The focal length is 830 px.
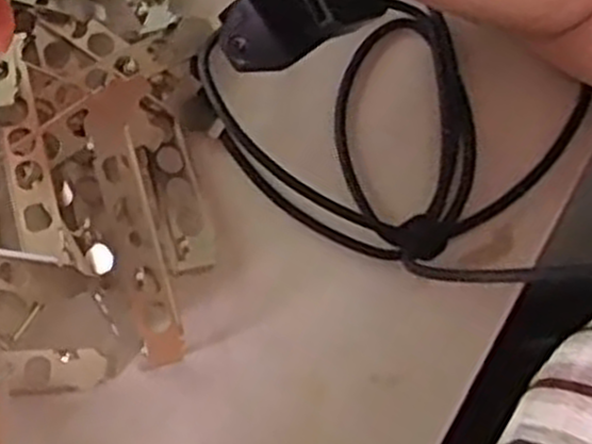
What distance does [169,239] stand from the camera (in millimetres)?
369

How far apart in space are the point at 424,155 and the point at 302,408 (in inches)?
5.44

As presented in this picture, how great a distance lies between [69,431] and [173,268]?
0.269 feet

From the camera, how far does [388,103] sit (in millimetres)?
436

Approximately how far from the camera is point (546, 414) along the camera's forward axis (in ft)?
1.01

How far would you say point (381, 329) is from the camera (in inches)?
15.77

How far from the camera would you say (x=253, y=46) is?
34.3 cm

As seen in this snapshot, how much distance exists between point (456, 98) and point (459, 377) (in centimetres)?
12.7

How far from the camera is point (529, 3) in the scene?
1.227 ft

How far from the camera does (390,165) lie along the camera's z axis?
43.5 cm

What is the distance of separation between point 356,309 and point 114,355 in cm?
10.9

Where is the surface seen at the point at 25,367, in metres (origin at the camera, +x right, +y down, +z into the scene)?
(-0.112, 0.062, 0.339)

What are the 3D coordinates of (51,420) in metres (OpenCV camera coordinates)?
(-0.104, 0.085, 0.351)

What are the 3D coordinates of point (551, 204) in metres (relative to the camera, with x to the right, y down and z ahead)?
(0.110, -0.010, 0.438)

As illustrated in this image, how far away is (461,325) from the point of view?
0.41 m

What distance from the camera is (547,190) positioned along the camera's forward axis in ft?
1.44
